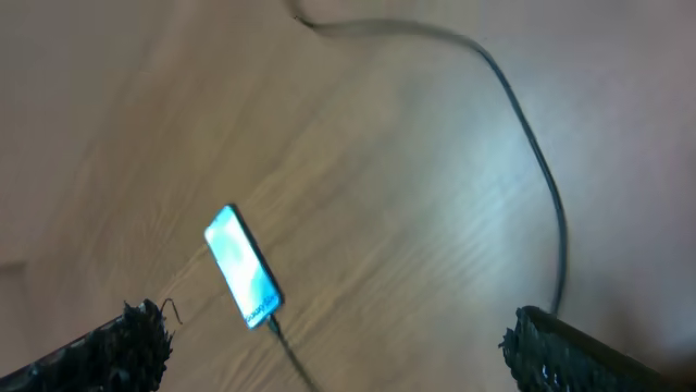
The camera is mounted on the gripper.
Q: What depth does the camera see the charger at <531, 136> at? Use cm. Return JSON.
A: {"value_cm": 29.8}
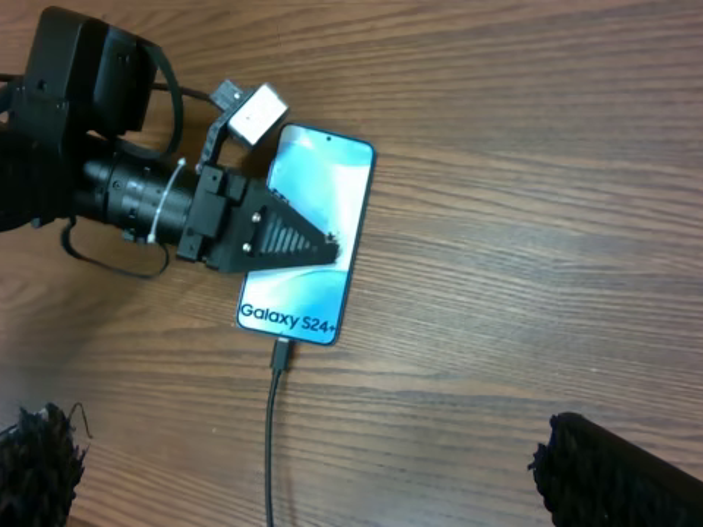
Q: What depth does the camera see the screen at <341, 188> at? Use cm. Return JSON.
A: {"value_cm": 36.5}
